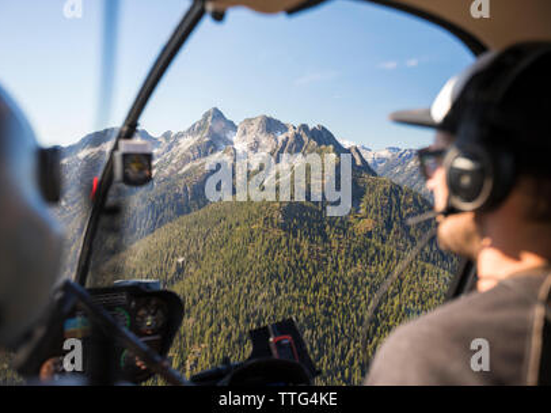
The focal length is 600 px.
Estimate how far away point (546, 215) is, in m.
0.720
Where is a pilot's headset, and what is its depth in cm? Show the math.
Position in the image: (494, 120)
Edge pixels: (458, 211), (534, 42)
Span in pixels = sqrt((534 - 458)^2 + (211 - 42)^2) = 185 px
Actual span ≈ 22.3 cm
Depth = focal length * actual span / span in pixels = 600 * 22.3 / 185 = 72.3 cm
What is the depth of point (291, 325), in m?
1.012
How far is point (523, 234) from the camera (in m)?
0.722
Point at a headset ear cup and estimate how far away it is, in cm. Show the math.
Position in the image: (468, 177)
Edge pixels: (467, 146), (468, 211)
Span in pixels = sqrt((468 - 467)^2 + (211 - 146)^2) = 65 px
Actual span ≈ 8.0 cm
Depth = focal length * actual span / span in pixels = 600 * 8.0 / 65 = 73.8 cm
